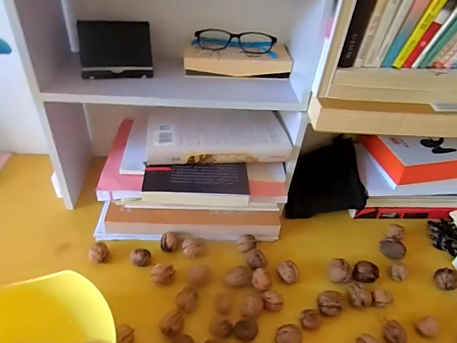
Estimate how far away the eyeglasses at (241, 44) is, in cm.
55.1
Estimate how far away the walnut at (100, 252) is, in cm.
51.8
